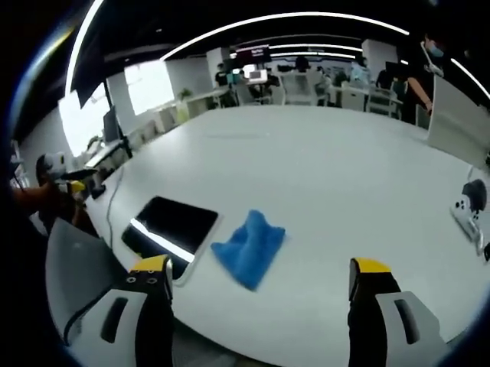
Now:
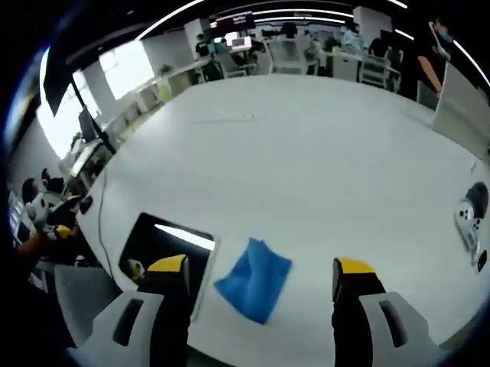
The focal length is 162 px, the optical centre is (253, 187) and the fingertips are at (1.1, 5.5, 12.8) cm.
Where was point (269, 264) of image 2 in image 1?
[263, 234]
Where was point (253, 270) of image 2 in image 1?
[249, 237]
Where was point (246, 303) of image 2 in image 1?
[238, 267]
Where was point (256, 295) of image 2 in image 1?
[248, 260]
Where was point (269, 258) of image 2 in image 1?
[263, 229]
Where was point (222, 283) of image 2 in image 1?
[219, 246]
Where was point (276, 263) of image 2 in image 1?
[270, 233]
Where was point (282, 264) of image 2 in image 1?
[276, 233]
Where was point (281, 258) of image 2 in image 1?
[275, 228]
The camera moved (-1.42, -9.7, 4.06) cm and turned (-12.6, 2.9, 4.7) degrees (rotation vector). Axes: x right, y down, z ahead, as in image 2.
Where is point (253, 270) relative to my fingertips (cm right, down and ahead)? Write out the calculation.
In image 1: (249, 237)
Lens distortion: too large to triangulate
Estimated depth ≈ 20.4 cm
Right of the camera ≈ 0.1 cm
Down from the camera ≈ 11.6 cm
Offset = (right, down, depth) − fingertips = (0.1, 11.6, 20.4) − (1.1, 5.5, 12.8) = (-1.0, 6.1, 7.6) cm
If I closed now, would that point be between the fingertips? no
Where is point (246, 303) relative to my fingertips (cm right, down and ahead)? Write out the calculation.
In image 1: (238, 267)
Lens distortion: too large to triangulate
Estimated depth ≈ 17.9 cm
Right of the camera ≈ -0.9 cm
Down from the camera ≈ 16.0 cm
Offset = (right, down, depth) − fingertips = (-0.9, 16.0, 17.9) − (1.1, 5.5, 12.8) = (-2.0, 10.5, 5.1) cm
If I closed now, would that point be between the fingertips? no
